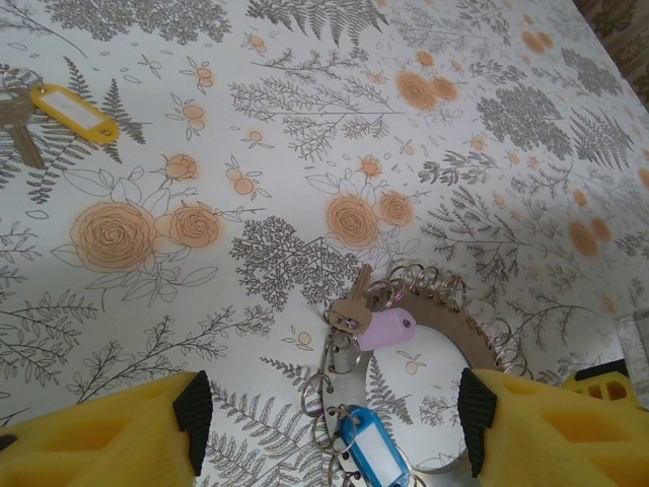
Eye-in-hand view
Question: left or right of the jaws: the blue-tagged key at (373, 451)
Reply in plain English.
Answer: For alignment with the blue-tagged key at (373, 451), the direction of travel is right.

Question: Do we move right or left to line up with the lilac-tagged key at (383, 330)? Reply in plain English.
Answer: Relative to my fingers, the lilac-tagged key at (383, 330) is on my right.

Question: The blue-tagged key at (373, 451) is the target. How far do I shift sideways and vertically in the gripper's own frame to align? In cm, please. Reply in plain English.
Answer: To center the blue-tagged key at (373, 451) on the tool axis, the gripper moves 2.2 centimeters right and 11.9 centimeters down.

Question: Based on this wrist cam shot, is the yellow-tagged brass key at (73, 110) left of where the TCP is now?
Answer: yes

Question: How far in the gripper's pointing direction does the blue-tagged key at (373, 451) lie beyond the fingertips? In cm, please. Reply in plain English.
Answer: Ignoring sideways offset, the blue-tagged key at (373, 451) is ahead of the fingertips along the tool axis by 7.1 centimeters.

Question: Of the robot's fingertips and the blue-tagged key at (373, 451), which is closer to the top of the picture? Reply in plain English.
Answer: The robot's fingertips are closer to the top edge than the blue-tagged key at (373, 451).

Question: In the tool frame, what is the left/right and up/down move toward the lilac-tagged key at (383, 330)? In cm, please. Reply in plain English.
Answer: The alignment correction needed for the lilac-tagged key at (383, 330) in the gripper's frame is 3.3 centimeters right and 8.5 centimeters down.

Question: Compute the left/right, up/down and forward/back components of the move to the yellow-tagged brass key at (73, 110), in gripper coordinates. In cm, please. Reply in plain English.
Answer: The TCP reaches the yellow-tagged brass key at (73, 110) after a tool-frame translation of 14.6 centimeters left, 4.4 centimeters up and 16.2 centimeters forward.

